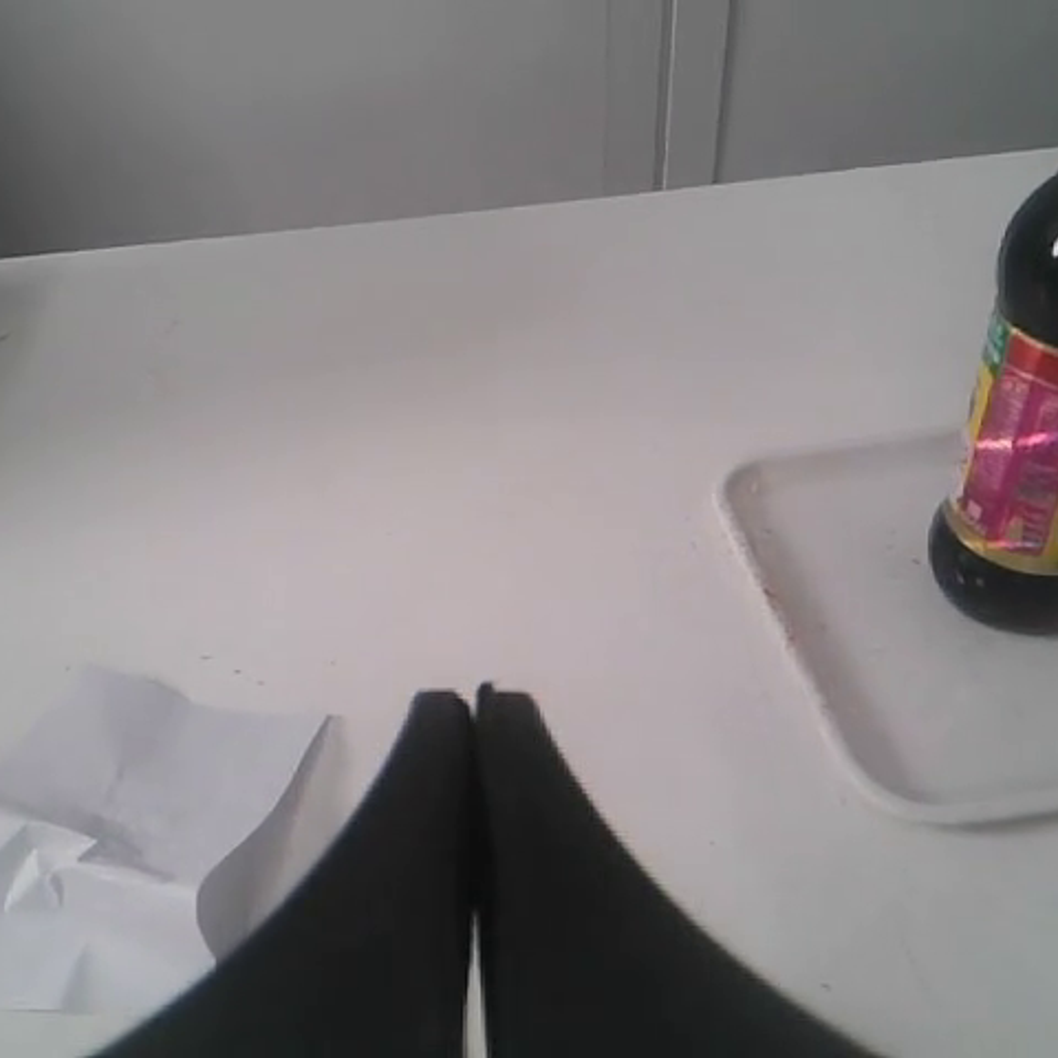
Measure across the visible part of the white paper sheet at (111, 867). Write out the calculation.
Actual size ≈ 12.6 cm
Endpoints: (76, 1011), (156, 684)
Size in pixels = √((156 − 76)² + (1011 − 684)²) = 337 px
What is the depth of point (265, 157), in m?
1.083
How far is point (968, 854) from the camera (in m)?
0.367
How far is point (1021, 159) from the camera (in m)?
0.721
